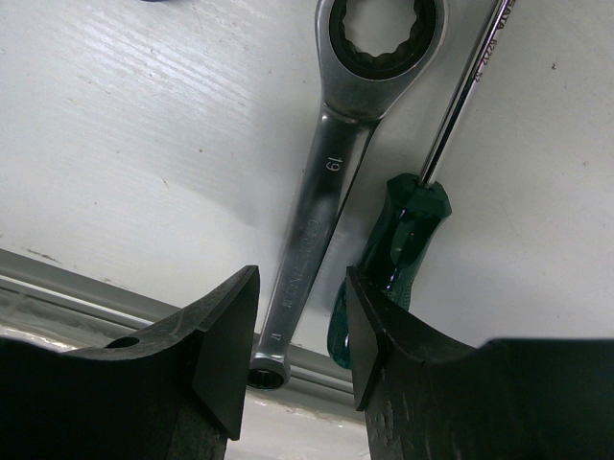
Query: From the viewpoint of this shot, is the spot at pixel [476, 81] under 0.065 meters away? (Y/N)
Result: N
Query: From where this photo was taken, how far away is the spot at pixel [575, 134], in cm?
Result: Roughly 12.8 centimeters.
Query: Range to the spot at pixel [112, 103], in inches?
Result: Maybe 5.1 inches.
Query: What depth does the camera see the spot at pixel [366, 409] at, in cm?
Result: Around 8.8 centimeters.
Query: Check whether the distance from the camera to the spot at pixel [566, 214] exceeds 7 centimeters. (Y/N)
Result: Y
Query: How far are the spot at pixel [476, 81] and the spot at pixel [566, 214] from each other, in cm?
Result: About 7.1 centimeters apart.
